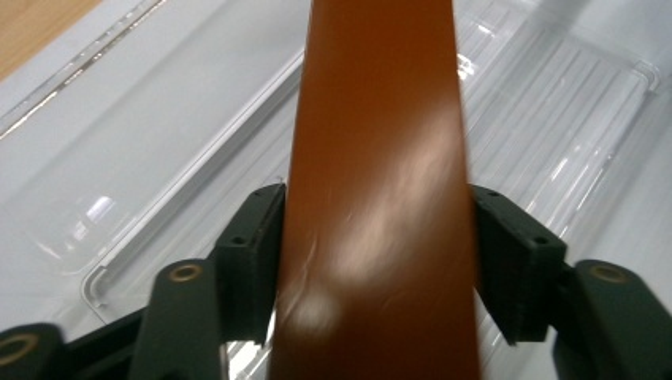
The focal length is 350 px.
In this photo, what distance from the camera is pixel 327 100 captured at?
93 millimetres

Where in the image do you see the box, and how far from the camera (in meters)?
(381, 159), 0.087 meters

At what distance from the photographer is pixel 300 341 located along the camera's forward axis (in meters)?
0.073

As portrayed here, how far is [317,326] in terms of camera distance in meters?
0.074

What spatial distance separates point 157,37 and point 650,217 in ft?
0.858

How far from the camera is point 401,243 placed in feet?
0.261

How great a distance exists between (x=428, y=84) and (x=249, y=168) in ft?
0.326

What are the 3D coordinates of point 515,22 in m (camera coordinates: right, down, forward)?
(0.096, -0.090, 0.183)

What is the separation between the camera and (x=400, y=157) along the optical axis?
87 millimetres

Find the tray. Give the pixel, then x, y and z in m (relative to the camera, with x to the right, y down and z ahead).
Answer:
[159,149], at (-0.088, -0.020, 0.171)

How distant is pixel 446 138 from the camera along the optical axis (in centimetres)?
8.8

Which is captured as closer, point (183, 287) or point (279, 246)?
point (183, 287)

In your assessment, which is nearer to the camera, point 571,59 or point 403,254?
point 403,254

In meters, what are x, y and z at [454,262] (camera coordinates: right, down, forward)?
(0.027, 0.016, 0.078)

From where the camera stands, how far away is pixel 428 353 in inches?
2.82

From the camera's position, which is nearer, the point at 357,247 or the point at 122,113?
the point at 357,247

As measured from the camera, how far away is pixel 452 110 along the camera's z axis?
3.59 inches

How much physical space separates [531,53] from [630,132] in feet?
0.197

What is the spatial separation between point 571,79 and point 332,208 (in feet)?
0.526
